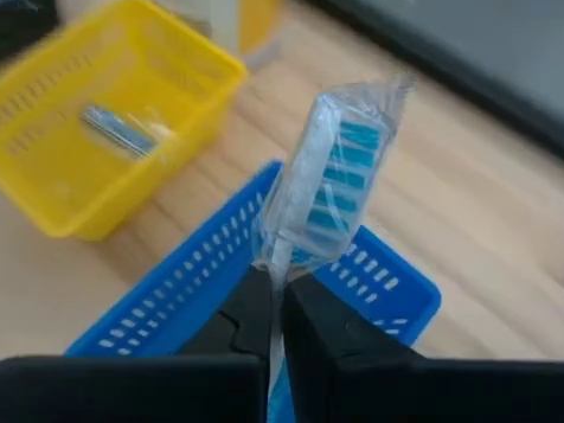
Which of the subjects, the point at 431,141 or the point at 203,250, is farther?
the point at 431,141

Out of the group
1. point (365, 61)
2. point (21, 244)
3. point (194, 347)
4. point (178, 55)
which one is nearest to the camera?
point (194, 347)

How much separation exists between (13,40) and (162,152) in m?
0.193

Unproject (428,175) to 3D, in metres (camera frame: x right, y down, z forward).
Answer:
(0.105, -0.026, 0.291)

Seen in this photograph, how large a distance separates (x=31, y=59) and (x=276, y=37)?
7.20 inches

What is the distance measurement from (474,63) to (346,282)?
0.208 m

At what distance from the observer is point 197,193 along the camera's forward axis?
264 mm

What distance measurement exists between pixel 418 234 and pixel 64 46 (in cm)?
26.9

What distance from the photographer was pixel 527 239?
0.280 metres

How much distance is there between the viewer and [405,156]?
295 mm

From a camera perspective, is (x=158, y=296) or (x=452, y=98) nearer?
(x=158, y=296)

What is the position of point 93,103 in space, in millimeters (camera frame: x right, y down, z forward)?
(-140, -80, 272)

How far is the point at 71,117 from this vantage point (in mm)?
271

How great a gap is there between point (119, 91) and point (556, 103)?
0.335m

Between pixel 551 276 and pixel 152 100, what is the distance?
0.306 metres

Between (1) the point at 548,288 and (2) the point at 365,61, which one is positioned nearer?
(1) the point at 548,288

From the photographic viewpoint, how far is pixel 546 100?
0.313 metres

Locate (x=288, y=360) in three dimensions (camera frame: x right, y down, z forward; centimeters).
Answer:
(0.1, 3.5, 9.0)

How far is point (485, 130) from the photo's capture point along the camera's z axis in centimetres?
31.2

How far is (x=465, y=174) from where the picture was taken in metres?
0.295

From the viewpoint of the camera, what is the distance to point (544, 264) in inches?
10.78

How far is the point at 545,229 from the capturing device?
0.934 ft

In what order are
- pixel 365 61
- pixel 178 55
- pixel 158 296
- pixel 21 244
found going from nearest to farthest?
pixel 158 296 < pixel 21 244 < pixel 178 55 < pixel 365 61
